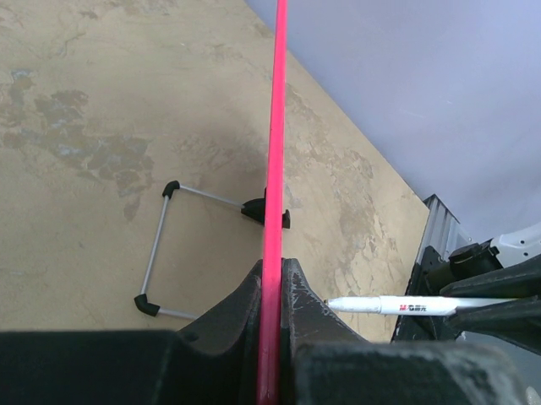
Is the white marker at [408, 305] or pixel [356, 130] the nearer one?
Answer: The white marker at [408, 305]
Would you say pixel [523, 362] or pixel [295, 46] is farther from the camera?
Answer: Pixel [295, 46]
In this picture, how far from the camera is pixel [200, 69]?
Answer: 591 millimeters
